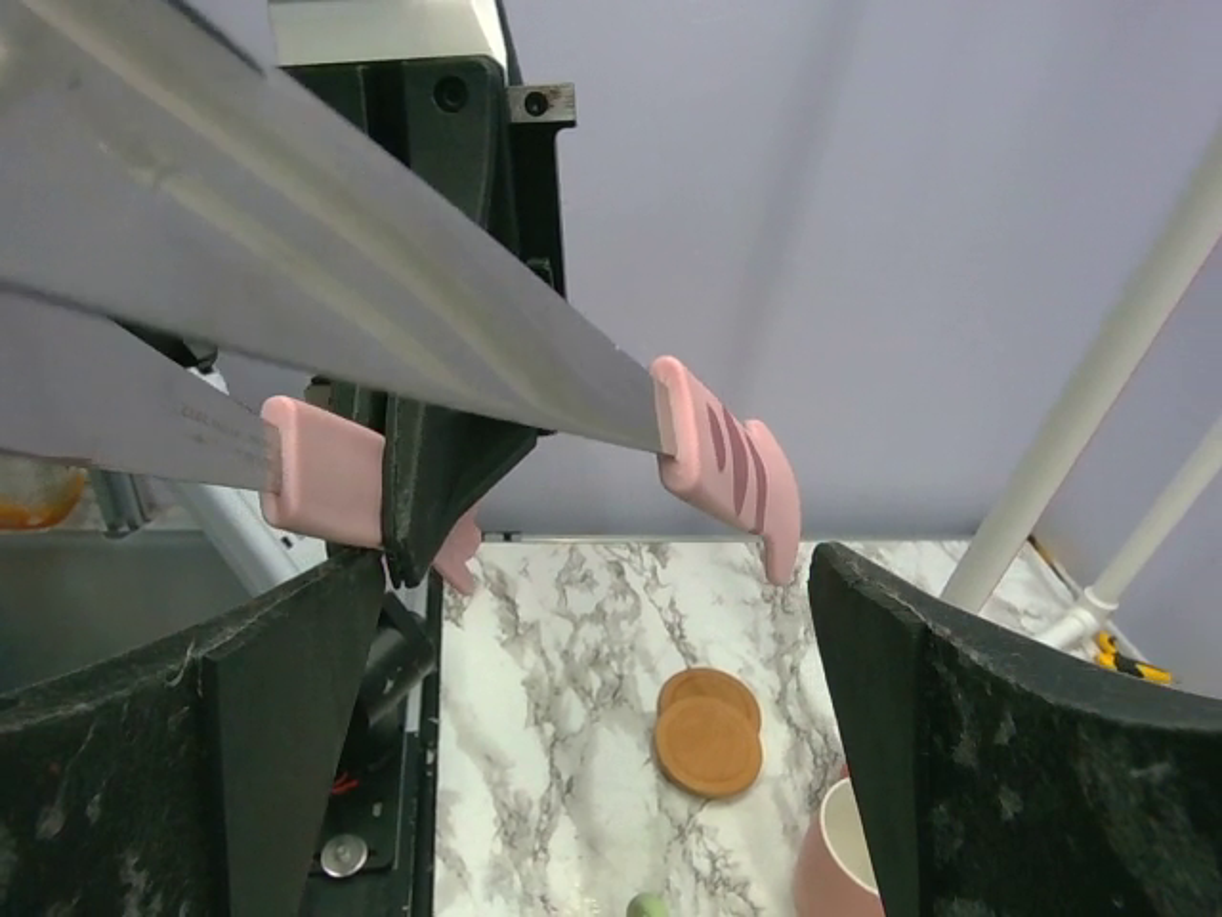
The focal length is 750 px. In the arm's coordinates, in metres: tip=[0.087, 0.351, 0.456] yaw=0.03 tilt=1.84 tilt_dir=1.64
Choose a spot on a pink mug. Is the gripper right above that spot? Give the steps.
Pink mug: at (833, 877)
Going straight down, the gripper lands: below the picture
Offset right in the picture ≈ 0.197 m
Offset up in the picture ≈ 0.126 m
Picture right, in the arm's axes = (cos(yaw), sin(yaw)) = (cos(0.03), sin(0.03)) = (1.000, 0.030)
Picture up, in the arm's axes = (-sin(yaw), cos(yaw)) = (-0.030, 1.000)
Move = offset right · picture right + offset up · picture up = 0.197 · (1.000, 0.030) + 0.126 · (-0.030, 1.000) = (0.193, 0.132) m
Goal = tip + move = (0.087, 0.351) + (0.193, 0.132) = (0.280, 0.483) m
Length of the move = √(0.193² + 0.132²) = 0.234 m
Lined up (within 0.02 m)? 0.234 ≥ 0.02, so no
